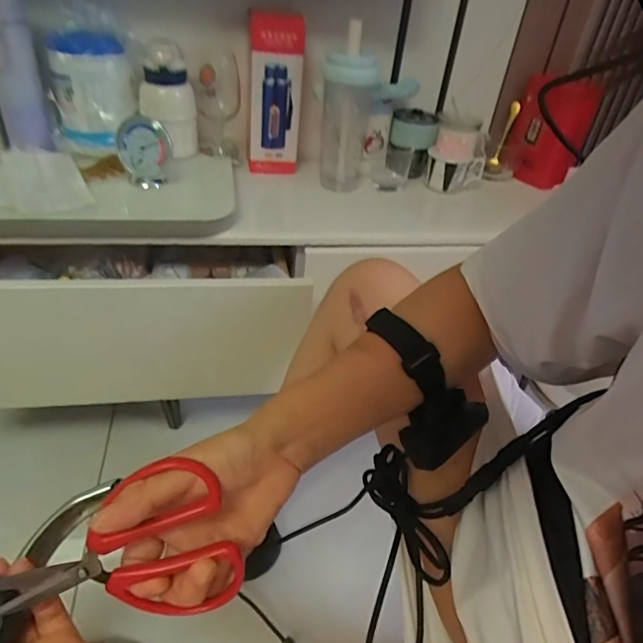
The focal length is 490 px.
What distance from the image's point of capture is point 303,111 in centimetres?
86.0

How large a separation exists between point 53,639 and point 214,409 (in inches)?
24.14

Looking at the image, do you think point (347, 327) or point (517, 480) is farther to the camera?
point (347, 327)

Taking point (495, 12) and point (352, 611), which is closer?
point (352, 611)

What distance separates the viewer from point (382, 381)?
1.116 feet

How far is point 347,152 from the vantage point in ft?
2.79

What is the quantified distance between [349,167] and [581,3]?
0.55 m

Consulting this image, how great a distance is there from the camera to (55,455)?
2.736ft

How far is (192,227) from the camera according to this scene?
65.4 cm

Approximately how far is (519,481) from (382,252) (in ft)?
1.54

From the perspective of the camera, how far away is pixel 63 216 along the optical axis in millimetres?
606

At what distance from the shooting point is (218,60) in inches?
32.90

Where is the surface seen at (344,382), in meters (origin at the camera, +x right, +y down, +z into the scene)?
(0.016, 0.042, 0.333)

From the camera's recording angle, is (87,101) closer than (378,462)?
No

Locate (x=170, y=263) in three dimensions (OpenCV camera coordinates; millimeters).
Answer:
(-241, -93, 771)

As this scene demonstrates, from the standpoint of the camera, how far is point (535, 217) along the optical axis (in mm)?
334

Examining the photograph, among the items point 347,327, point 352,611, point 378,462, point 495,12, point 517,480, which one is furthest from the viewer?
point 495,12

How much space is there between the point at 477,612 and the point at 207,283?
1.518 ft

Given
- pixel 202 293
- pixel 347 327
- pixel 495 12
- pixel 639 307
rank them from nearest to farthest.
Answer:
pixel 639 307, pixel 347 327, pixel 202 293, pixel 495 12

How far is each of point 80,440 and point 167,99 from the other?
0.59 meters

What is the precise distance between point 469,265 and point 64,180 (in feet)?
1.83

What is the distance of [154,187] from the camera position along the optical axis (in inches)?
28.18

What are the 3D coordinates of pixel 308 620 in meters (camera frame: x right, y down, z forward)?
(-0.018, 0.410, 0.673)
